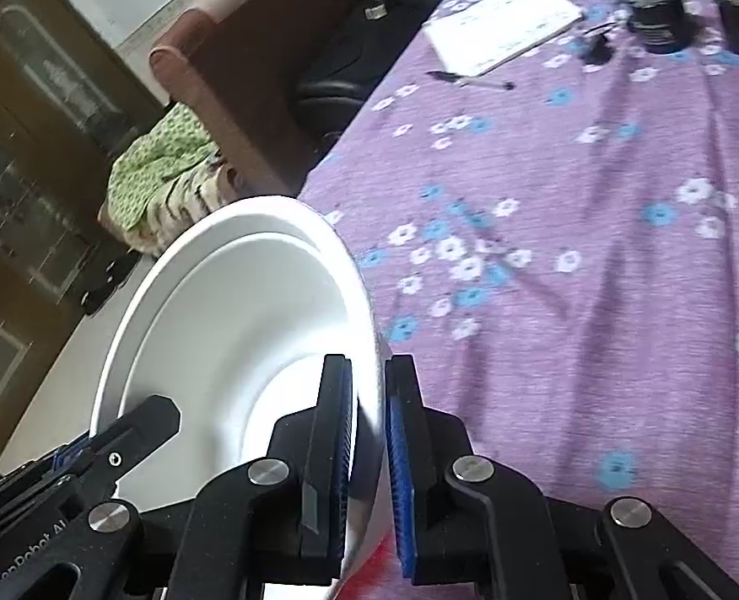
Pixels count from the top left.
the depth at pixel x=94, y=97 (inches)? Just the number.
111.2
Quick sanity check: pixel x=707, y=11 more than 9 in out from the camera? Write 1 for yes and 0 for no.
1
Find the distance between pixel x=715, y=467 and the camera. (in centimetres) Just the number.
20.6
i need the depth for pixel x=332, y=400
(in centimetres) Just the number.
10.8
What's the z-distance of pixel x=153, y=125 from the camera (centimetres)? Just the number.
317.7
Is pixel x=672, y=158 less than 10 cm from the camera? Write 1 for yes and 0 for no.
0
